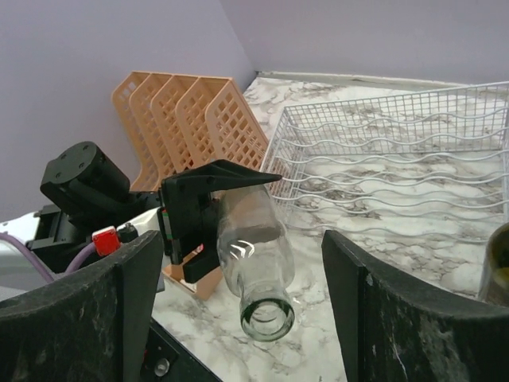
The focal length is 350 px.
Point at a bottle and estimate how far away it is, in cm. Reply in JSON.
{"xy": [253, 243], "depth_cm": 27.5}
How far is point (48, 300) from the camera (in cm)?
7.6
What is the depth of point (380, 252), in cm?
58.4
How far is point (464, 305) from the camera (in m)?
0.068
